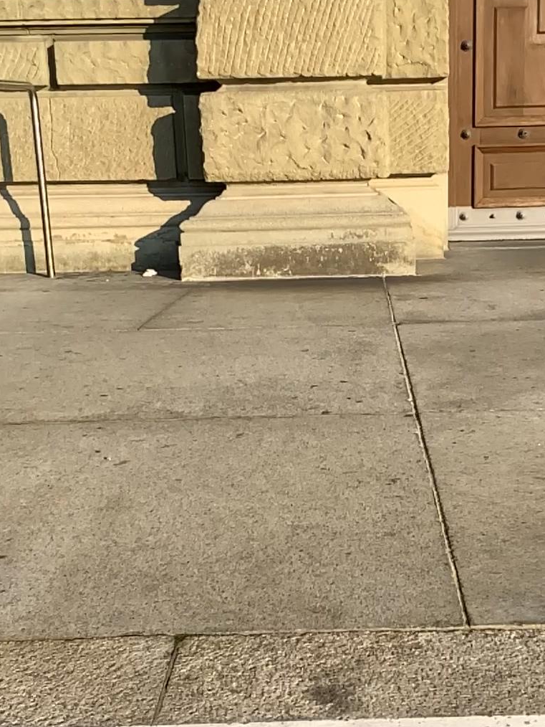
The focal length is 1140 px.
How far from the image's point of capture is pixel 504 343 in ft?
13.0

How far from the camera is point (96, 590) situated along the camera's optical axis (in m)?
2.04

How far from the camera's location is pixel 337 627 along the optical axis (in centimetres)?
184

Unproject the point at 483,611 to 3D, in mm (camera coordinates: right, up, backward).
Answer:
(351, -415, -1870)

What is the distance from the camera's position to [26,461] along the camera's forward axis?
2.83 m

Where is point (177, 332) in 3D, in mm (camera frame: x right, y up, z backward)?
(-361, 117, -4381)

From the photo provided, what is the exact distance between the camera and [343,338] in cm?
415

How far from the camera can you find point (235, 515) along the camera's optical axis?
7.82 ft

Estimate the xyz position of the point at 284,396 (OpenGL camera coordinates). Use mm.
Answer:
(35, -98, -3344)

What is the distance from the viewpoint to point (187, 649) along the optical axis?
180 centimetres

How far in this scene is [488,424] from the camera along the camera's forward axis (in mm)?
2978

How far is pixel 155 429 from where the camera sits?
10.1 ft
